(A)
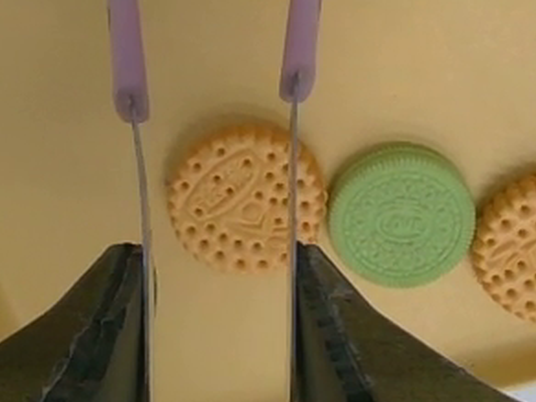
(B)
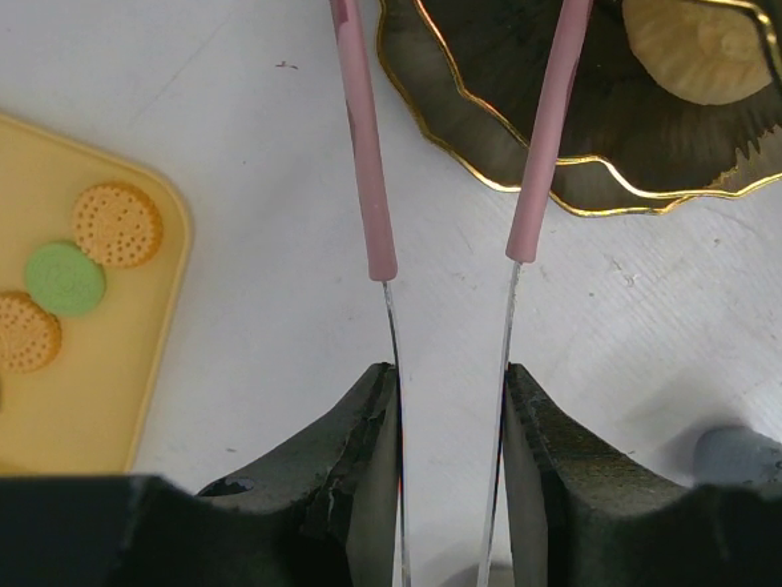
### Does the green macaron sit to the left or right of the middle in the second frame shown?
left

